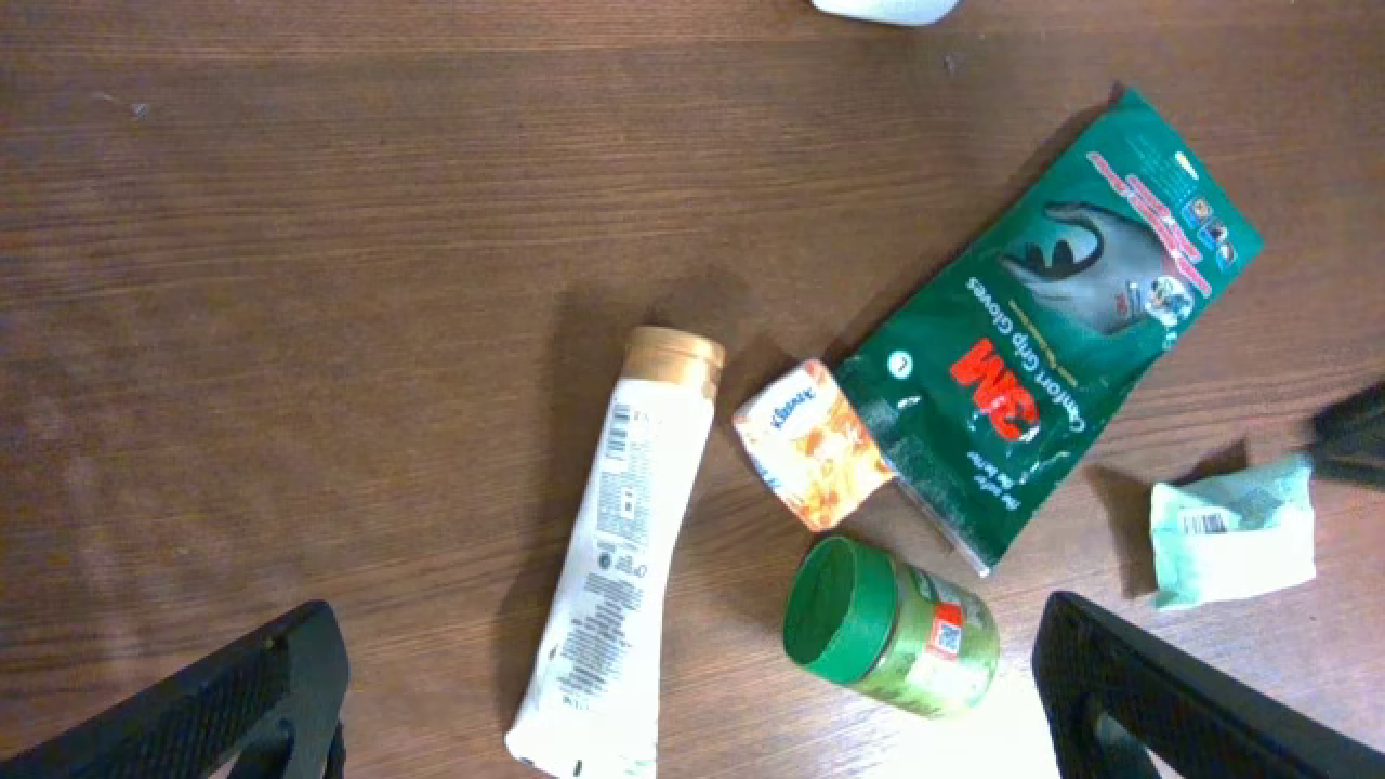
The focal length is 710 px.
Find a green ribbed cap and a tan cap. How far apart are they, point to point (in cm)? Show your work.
Green ribbed cap: at (845, 598), depth ≈ 31.7 cm
Tan cap: at (671, 355), depth ≈ 32.2 cm
Difference in the image plane ≈ 13.5 cm
Depth difference = 32.2 - 31.7 = 0.5 cm
Distance = √(difference in the image plane² + depth difference²) = √(13.5² + 0.5²) = 13.5 cm
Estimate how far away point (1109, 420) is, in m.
0.412
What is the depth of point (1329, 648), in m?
0.458
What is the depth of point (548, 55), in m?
0.367
